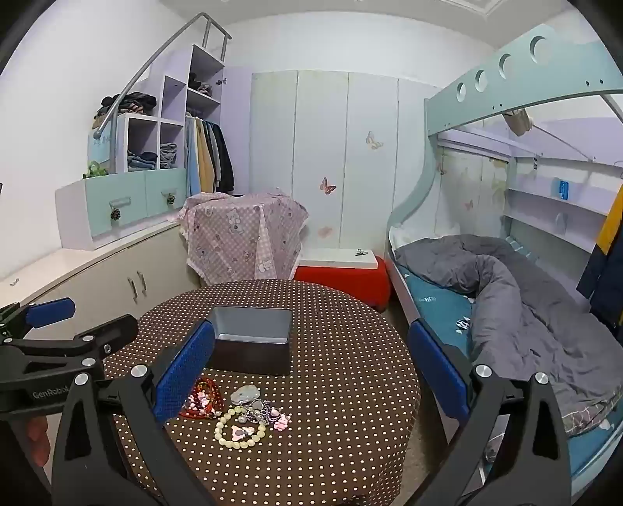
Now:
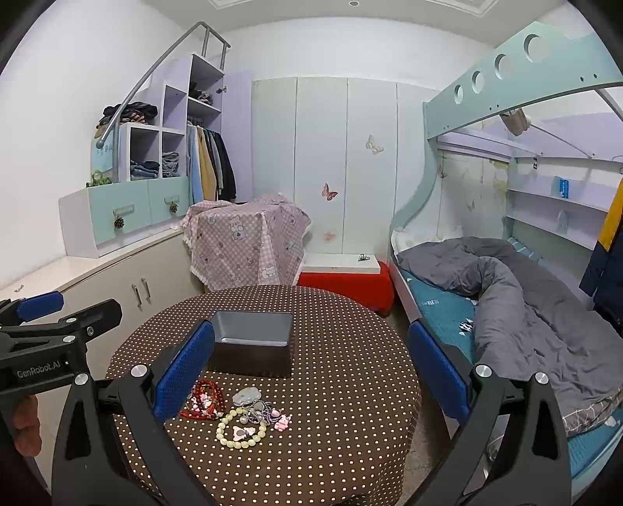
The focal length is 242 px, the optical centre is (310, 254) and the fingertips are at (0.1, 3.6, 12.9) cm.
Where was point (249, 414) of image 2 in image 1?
[247, 413]
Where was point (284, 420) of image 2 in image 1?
[284, 420]
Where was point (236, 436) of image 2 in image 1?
[235, 436]
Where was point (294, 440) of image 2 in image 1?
[294, 440]
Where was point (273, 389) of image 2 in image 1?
[272, 388]
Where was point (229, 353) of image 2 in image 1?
[228, 350]
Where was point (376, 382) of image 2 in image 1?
[376, 381]
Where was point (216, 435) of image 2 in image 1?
[215, 435]
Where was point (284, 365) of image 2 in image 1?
[283, 363]
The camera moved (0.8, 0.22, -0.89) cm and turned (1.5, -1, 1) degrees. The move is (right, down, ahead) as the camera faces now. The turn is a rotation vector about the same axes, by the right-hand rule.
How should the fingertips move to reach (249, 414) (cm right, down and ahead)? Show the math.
Same point in image 1: (247, 413)
Lens distortion: too large to triangulate
Estimated depth ≈ 26.1 cm
Right of the camera ≈ -8.1 cm
Down from the camera ≈ 21.3 cm
Offset = (right, down, depth) - fingertips = (-8.1, 21.3, 26.1) - (0.1, 3.6, 12.9) = (-8.2, 17.7, 13.2) cm
Between the fingers? no
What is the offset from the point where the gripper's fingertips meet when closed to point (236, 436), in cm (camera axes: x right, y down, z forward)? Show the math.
Same point in image 1: (235, 436)
Lens distortion: noticeable, but triangulation still works here
With the camera's turn undone = (235, 436) rotated by (-1.5, 1, -1) degrees = (241, 446)
Disparity in y = 446 - 436 = 10 px
Pixels from centre = 446 - 254 = 192 px
Depth = (focal length · move down - pixels from centre · move ahead) / disparity = (242 · 0.22 - 192 · (-0.89)) / 10 = (53.24 - (-170.88)) / 10 = 224.12 / 10 = 22.4 cm
Right of the camera ≈ -9.0 cm
Down from the camera ≈ 22.4 cm
Offset = (right, down, depth) - fingertips = (-9.0, 22.4, 22.4) - (0.1, 3.6, 12.9) = (-9.1, 18.8, 9.5) cm
Between the fingers? no
